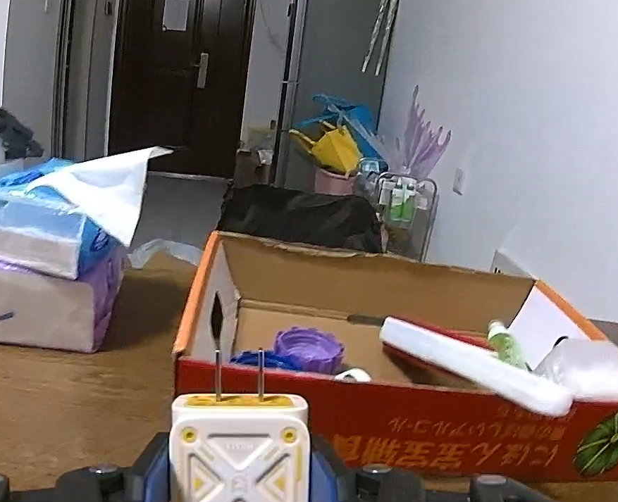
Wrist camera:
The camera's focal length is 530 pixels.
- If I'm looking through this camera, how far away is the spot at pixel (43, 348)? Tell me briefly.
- The depth is 0.36 meters.
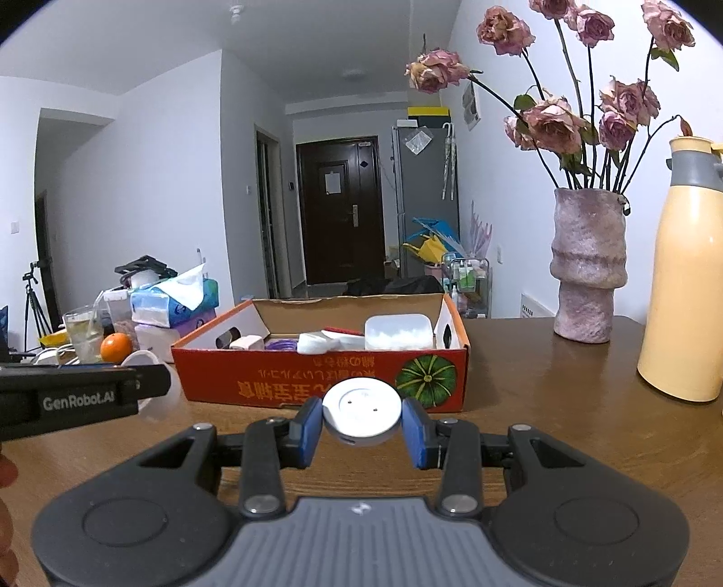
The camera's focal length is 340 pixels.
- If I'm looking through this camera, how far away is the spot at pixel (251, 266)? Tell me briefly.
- The depth is 3.21 meters.
